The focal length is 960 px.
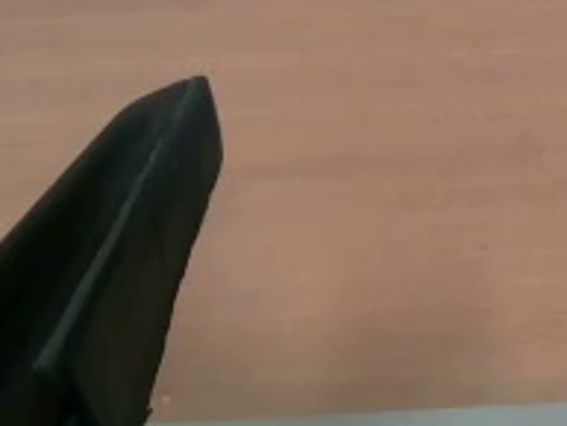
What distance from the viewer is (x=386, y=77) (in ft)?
1.43

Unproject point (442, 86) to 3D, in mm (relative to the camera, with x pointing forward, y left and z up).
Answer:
(426, -71, 57)

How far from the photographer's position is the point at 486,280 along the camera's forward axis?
353 mm

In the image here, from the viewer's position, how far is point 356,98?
1.412 feet

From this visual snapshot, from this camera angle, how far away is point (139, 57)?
0.47 metres

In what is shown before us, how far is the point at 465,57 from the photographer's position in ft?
1.44

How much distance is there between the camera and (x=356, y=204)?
388 mm

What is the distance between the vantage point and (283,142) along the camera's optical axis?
419mm

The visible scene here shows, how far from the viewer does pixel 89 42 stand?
485 millimetres

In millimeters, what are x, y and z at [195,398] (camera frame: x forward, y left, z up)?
(347, 28, -63)

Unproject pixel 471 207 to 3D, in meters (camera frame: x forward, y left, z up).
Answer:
(0.378, -0.075, 0.002)

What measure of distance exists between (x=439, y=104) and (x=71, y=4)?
0.20 meters

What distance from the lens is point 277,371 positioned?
34.6cm
